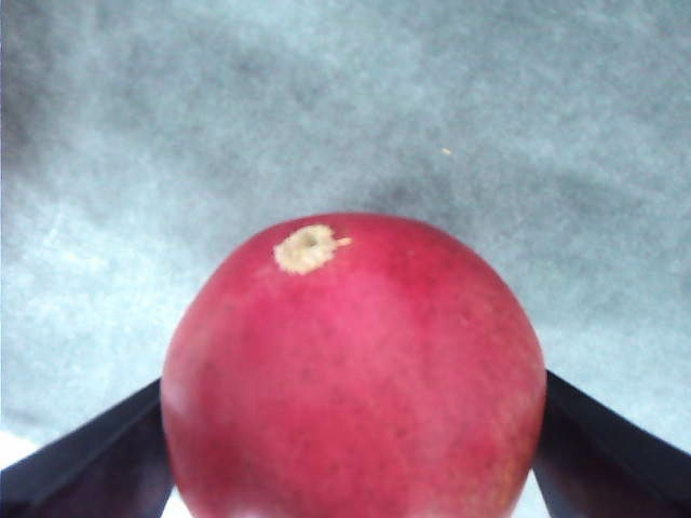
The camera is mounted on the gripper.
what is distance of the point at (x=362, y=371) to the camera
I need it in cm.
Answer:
7.1 cm.
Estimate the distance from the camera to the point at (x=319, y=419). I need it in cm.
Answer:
6.9 cm.
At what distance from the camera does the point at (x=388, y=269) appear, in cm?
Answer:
7.9 cm.
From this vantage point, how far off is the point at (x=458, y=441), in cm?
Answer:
7.0 cm.
